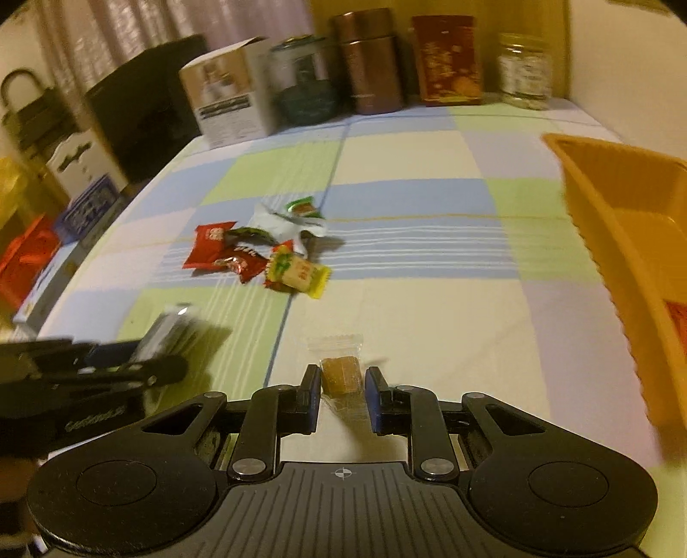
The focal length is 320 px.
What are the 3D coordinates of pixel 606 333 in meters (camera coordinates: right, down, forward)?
(0.178, 0.024, 0.162)

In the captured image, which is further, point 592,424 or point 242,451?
point 592,424

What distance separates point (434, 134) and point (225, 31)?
135.5cm

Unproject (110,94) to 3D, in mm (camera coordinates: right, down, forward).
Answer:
(-658, -576, 595)

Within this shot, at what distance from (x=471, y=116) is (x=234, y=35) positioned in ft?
4.227

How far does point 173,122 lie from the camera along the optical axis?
67.4cm

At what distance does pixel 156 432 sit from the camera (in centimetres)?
6.7

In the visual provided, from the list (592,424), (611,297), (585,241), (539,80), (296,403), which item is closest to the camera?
(296,403)

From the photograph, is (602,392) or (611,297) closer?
(602,392)

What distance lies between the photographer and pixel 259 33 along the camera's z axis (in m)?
1.047

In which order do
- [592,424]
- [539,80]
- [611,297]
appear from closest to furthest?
[592,424] → [611,297] → [539,80]

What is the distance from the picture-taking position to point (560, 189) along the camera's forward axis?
0.268 metres

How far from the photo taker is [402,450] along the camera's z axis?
154 millimetres

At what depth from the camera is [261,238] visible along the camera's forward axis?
0.298 meters

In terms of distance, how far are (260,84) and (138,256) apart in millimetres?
357

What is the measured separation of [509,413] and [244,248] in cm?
26.3

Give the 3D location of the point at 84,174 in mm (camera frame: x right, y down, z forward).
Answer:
(-1136, -540, 999)

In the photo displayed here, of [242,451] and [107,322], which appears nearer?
[242,451]

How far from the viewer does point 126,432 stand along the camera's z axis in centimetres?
5.9

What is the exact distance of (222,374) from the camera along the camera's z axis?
21.0 centimetres

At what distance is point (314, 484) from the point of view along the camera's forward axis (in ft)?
0.173

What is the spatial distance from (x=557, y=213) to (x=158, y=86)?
88.1 cm

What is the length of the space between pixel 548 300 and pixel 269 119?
528 mm
